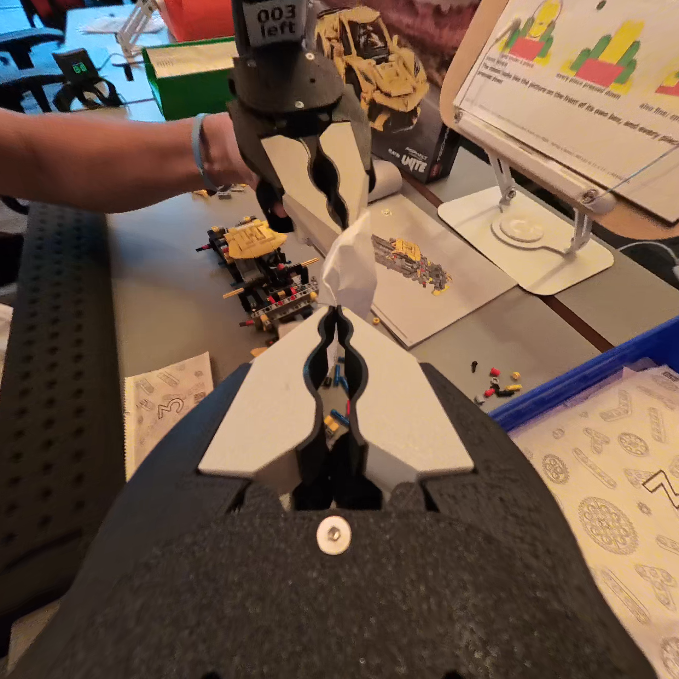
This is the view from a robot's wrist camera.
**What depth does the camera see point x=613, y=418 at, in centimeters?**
23.5

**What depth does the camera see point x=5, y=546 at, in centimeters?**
21.2

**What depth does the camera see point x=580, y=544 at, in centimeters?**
18.2

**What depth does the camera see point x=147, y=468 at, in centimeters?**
6.4

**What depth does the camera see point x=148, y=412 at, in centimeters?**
27.8

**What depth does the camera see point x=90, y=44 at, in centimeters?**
97.2

